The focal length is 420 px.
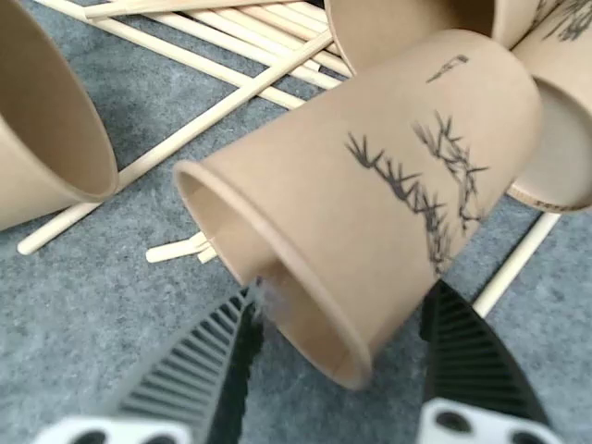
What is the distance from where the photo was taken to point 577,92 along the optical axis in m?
0.110

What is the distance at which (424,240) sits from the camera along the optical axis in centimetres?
9.1

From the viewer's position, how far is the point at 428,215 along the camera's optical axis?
91mm

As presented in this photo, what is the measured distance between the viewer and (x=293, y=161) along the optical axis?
8.4 cm

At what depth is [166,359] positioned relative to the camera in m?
0.091

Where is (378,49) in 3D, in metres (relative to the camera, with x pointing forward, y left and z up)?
(0.171, -0.035, 0.071)

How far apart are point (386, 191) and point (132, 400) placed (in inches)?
2.54

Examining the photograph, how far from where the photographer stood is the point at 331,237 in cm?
8.0

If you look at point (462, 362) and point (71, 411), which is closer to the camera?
point (462, 362)

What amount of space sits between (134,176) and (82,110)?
0.030 m

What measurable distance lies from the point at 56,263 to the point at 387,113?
12.9cm

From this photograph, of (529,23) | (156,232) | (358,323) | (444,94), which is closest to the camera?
(358,323)

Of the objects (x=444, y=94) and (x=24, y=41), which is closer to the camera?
(x=444, y=94)

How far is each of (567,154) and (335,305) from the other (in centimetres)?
9.8

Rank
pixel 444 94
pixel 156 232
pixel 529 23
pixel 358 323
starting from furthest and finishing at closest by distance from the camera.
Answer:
pixel 156 232 > pixel 529 23 > pixel 444 94 > pixel 358 323

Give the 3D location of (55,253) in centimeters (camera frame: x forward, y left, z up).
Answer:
(15.4, 8.8, -1.1)

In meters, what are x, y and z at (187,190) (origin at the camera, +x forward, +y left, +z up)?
(0.115, 0.029, 0.009)

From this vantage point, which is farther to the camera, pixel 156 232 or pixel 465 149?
pixel 156 232

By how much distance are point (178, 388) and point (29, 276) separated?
0.100 meters

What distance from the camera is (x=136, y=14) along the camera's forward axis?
182mm

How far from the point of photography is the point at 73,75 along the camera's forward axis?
0.514 feet

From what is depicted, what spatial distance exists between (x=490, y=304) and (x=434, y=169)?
8.4 centimetres

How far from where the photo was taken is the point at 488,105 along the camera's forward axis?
10.4 cm
